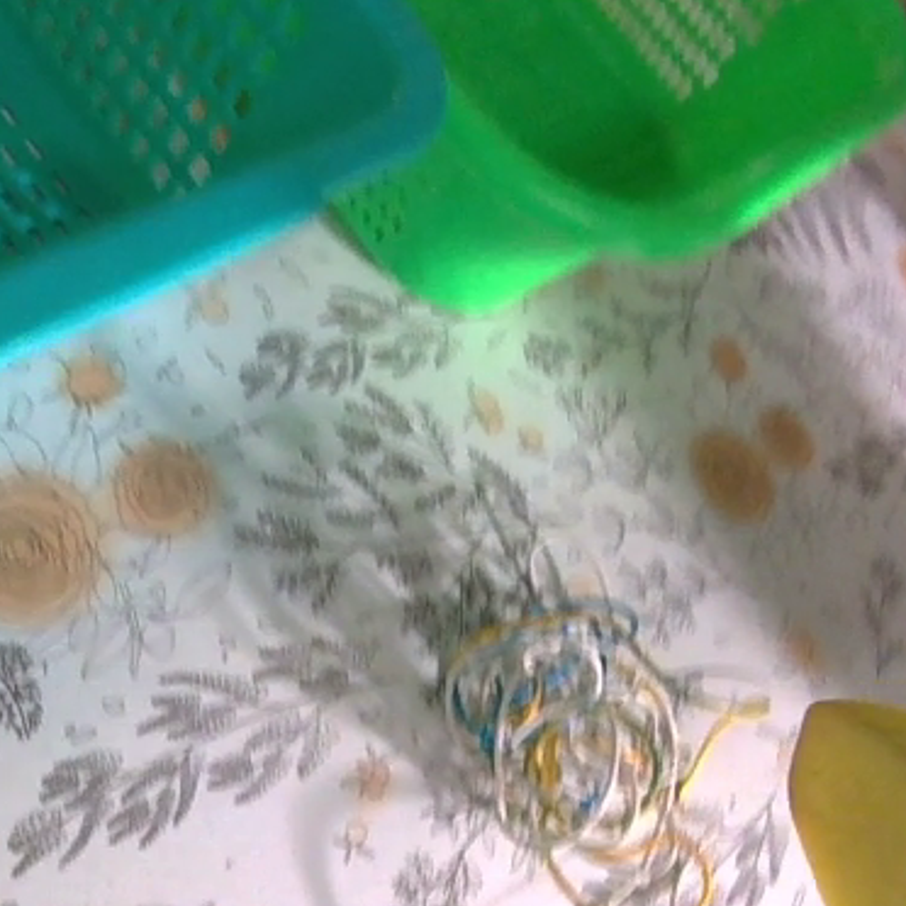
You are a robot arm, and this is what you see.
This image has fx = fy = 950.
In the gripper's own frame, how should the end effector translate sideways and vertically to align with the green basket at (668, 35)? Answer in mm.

Right by 157 millimetres, then up by 39 millimetres.

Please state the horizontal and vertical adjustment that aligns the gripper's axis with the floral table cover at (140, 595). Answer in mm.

Left by 49 millimetres, then down by 82 millimetres.

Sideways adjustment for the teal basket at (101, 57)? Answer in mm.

Left by 69 millimetres.

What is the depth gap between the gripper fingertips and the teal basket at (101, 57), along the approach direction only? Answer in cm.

24.1 centimetres.

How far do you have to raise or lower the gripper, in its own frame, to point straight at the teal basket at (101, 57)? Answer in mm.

Up by 43 millimetres.

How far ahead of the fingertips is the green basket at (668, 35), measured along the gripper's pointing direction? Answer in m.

0.394 metres.

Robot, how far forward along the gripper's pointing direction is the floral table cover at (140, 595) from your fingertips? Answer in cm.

13.6 centimetres.

